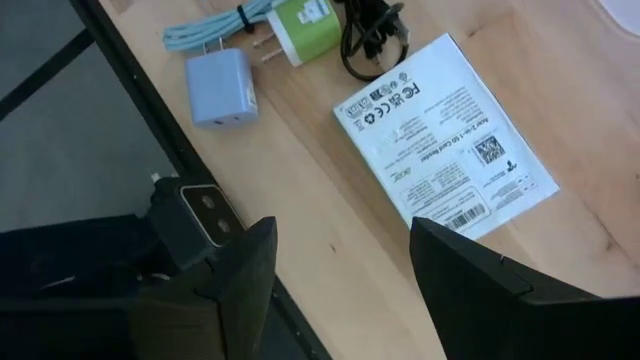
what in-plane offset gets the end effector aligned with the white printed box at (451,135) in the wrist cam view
Right 6.9 cm and up 1.3 cm

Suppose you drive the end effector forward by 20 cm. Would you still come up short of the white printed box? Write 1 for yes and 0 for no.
0

